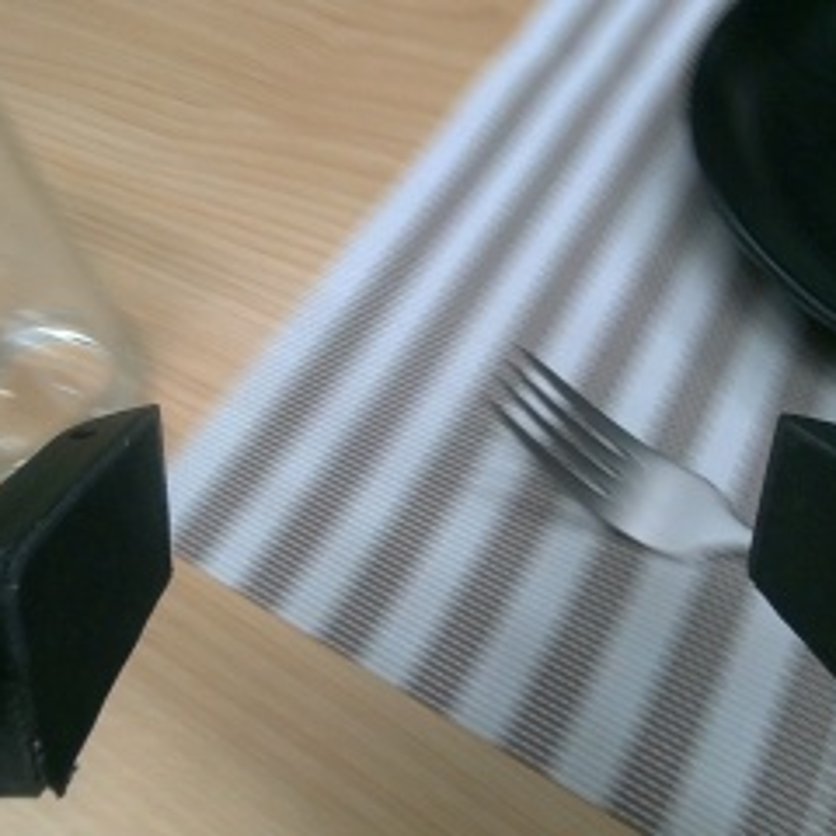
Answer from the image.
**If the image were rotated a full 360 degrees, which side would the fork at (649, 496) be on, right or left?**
right

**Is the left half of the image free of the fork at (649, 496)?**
yes

